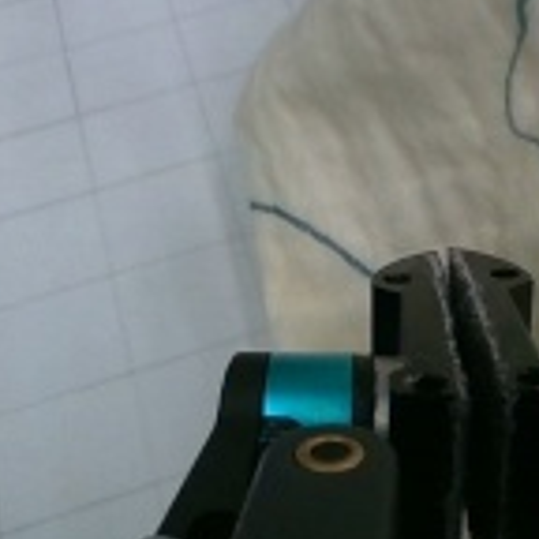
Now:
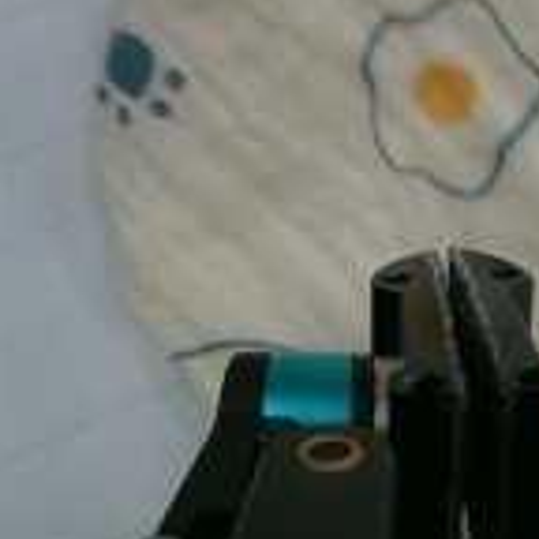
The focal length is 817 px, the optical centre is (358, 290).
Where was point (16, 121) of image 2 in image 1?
[148, 322]
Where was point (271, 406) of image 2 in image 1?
on the gripper
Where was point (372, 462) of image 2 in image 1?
on the gripper
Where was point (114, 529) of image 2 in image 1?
out of view
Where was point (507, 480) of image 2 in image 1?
on the gripper
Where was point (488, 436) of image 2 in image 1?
on the gripper
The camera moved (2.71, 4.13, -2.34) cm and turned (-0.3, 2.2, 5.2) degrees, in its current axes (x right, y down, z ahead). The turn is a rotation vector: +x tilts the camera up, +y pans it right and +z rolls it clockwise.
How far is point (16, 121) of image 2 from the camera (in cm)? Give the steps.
Same point in image 1: (148, 322)
Lens distortion: small
With the camera's turn undone = (148, 322) rotated by (0.3, -2.2, -5.2) degrees = (118, 339)
Shift in y = 339 - 121 = 218 px
Pixels from centre = 339 - 290 = 49 px
Depth = (focal length * move down - pixels from centre * move ahead) / shift = (817 * 4.13 - 49 * (-2.34)) / 218 = (3374.21 - (-114.66)) / 218 = 3488.87 / 218 = 16.0 cm
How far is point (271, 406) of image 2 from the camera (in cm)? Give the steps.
Same point in image 1: it moves with the camera, so can't triangulate
Depth: about 8.0 cm
